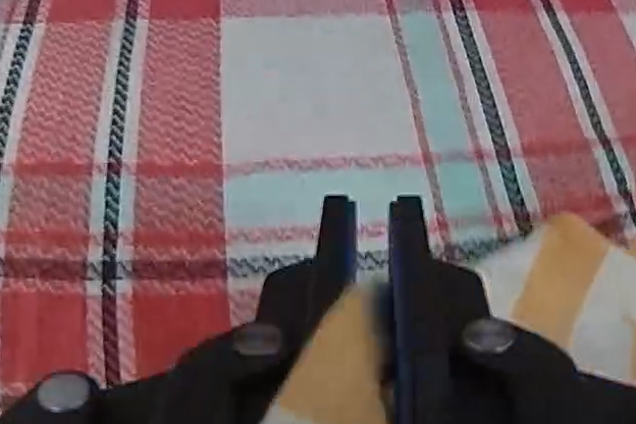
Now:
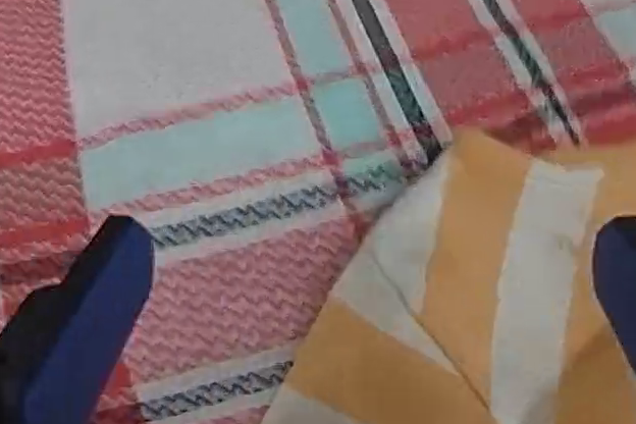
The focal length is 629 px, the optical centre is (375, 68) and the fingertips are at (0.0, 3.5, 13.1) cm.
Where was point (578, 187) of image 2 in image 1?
out of view
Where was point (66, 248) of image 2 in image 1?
[200, 257]
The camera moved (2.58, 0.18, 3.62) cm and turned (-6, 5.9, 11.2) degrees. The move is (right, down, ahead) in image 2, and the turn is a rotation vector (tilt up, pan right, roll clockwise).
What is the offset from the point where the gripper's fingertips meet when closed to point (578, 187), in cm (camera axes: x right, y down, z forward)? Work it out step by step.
Same point in image 1: out of view, so can't triangulate
Depth by eye ≈ 21.4 cm
Right of the camera ≈ 7.3 cm
Down from the camera ≈ 4.2 cm
Offset = (right, down, depth) − fingertips = (7.3, 4.2, 21.4) − (0.0, 3.5, 13.1) = (7.3, 0.7, 8.3) cm
Between the fingers? no
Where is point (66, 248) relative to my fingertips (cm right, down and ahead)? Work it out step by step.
Same point in image 1: (200, 257)
Lens distortion: too large to triangulate
Depth by eye ≈ 17.6 cm
Right of the camera ≈ -9.8 cm
Down from the camera ≈ 5.7 cm
Offset = (right, down, depth) − fingertips = (-9.8, 5.7, 17.6) − (0.0, 3.5, 13.1) = (-9.8, 2.2, 4.5) cm
Between the fingers? no
